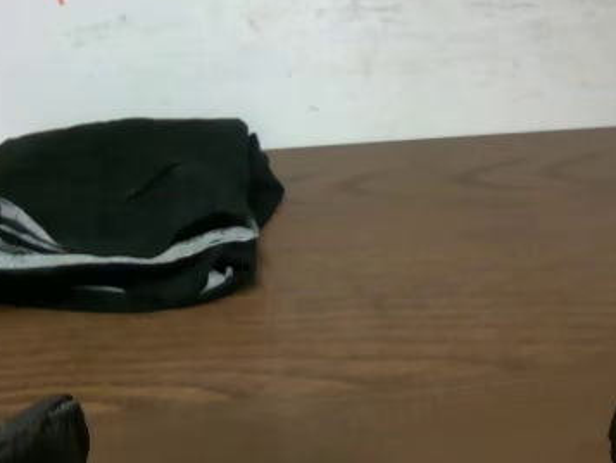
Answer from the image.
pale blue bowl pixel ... not in frame
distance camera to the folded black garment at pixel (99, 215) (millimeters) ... 432
